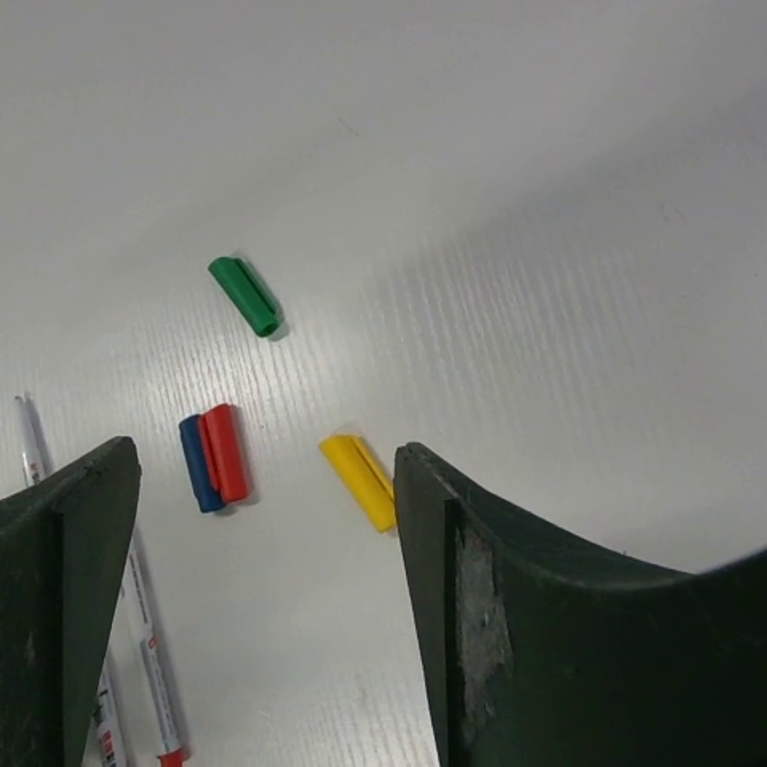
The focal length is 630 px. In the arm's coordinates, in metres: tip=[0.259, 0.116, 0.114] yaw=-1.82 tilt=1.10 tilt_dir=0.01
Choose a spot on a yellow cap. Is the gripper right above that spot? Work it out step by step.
Yellow cap: pixel (347, 454)
Going straight down, the gripper lands at: (401, 462)
Gap right in the image ≈ -0.019 m
Gap up in the image ≈ 0.003 m
Image right, in the arm's axes = (cos(yaw), sin(yaw)) = (cos(-1.82), sin(-1.82)) = (-0.247, -0.969)
Image up, in the arm's axes = (-sin(yaw), cos(yaw)) = (0.969, -0.247)
Move = gap right × image right + gap up × image up = -0.019 × (-0.247, -0.969) + 0.003 × (0.969, -0.247) = (0.008, 0.018) m
Target = tip + move = (0.259, 0.116) + (0.008, 0.018) = (0.267, 0.134) m
Distance to move = √(0.008² + 0.018²) = 0.01970 m
Lined up (within 0.02 m)? 0.01970 < 0.02, so yes
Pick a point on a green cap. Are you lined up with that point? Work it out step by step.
Green cap: pixel (237, 278)
Going straight down, the gripper lands at: (401, 462)
Gap right in the image ≈ -0.069 m
Gap up in the image ≈ 0.080 m
Image right, in the arm's axes = (cos(yaw), sin(yaw)) = (cos(-1.82), sin(-1.82)) = (-0.247, -0.969)
Image up, in the arm's axes = (-sin(yaw), cos(yaw)) = (0.969, -0.247)
Move = gap right × image right + gap up × image up = -0.069 × (-0.247, -0.969) + 0.080 × (0.969, -0.247) = (0.095, 0.047) m
Target = tip + move = (0.259, 0.116) + (0.095, 0.047) = (0.354, 0.163) m
Distance to move = √(0.095² + 0.047²) = 0.106 m
Lined up (within 0.02 m)? 0.106 ≥ 0.02, so no
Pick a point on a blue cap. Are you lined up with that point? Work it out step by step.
Blue cap: pixel (208, 499)
Going straight down, the gripper lands at: (401, 462)
Gap right in the image ≈ -0.081 m
Gap up in the image ≈ -0.015 m
Image right, in the arm's axes = (cos(yaw), sin(yaw)) = (cos(-1.82), sin(-1.82)) = (-0.247, -0.969)
Image up, in the arm's axes = (-sin(yaw), cos(yaw)) = (0.969, -0.247)
Move = gap right × image right + gap up × image up = -0.081 × (-0.247, -0.969) + (-0.015) × (0.969, -0.247) = (0.005, 0.082) m
Target = tip + move = (0.259, 0.116) + (0.005, 0.082) = (0.264, 0.198) m
Distance to move = √(0.005² + 0.082²) = 0.082 m
Lined up (within 0.02 m)? 0.082 ≥ 0.02, so no
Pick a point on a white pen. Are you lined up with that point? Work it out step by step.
White pen: pixel (106, 734)
Going straight down, the gripper lands at: (401, 462)
Gap right in the image ≈ -0.131 m
Gap up in the image ≈ -0.117 m
Image right, in the arm's axes = (cos(yaw), sin(yaw)) = (cos(-1.82), sin(-1.82)) = (-0.247, -0.969)
Image up, in the arm's axes = (-sin(yaw), cos(yaw)) = (0.969, -0.247)
Move = gap right × image right + gap up × image up = -0.131 × (-0.247, -0.969) + (-0.117) × (0.969, -0.247) = (-0.081, 0.156) m
Target = tip + move = (0.259, 0.116) + (-0.081, 0.156) = (0.178, 0.272) m
Distance to move = √((-0.081)² + 0.156²) = 0.176 m
Lined up (within 0.02 m)? 0.176 ≥ 0.02, so no
